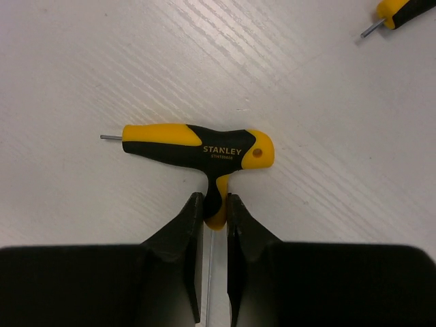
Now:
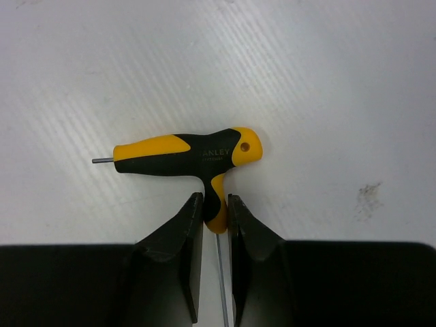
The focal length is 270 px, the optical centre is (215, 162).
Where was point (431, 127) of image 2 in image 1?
out of view
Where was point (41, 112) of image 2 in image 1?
[151, 13]
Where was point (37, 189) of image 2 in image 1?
[173, 104]
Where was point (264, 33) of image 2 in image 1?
out of view
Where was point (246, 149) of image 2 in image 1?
moved
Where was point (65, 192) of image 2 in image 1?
[203, 95]
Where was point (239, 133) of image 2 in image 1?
moved
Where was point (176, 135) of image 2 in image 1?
moved
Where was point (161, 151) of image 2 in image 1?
moved
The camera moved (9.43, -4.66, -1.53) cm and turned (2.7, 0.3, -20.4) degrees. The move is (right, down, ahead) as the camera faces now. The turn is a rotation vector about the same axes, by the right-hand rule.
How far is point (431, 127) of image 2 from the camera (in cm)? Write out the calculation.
Match in image 1: out of view, so can't triangulate
Depth ≈ 14.5 cm
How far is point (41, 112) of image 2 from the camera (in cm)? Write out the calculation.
Match in image 1: (151, 13)
Lens distortion: small
With the camera's turn undone = (151, 13) rotated by (-2.7, -0.3, 20.4) degrees = (204, 16)
Parallax in x = 204 − 41 = 163 px
Pixels from centre = 204 − 215 = -11 px
Depth = (focal length × move right − pixels from centre × move ahead) / parallax = (270 × 9.43 − (-11) × (-1.53)) / 163 = (2546.1 − 16.83) / 163 = 2529.27 / 163 = 15.5 cm
